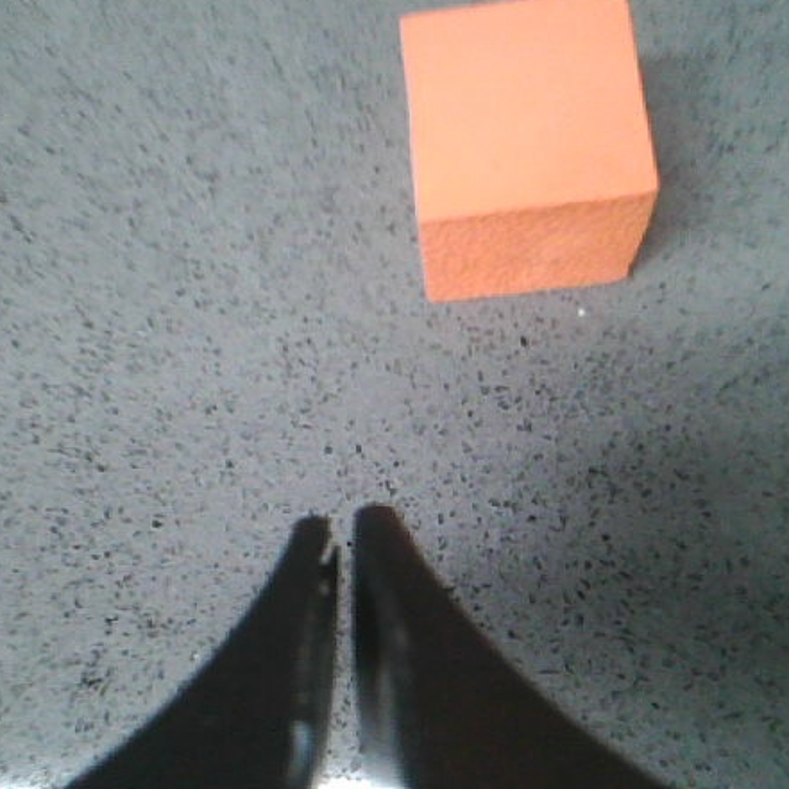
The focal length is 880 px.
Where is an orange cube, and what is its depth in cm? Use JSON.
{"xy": [532, 145], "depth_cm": 21.9}
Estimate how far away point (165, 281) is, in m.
0.29
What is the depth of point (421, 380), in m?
0.27
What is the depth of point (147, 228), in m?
0.30
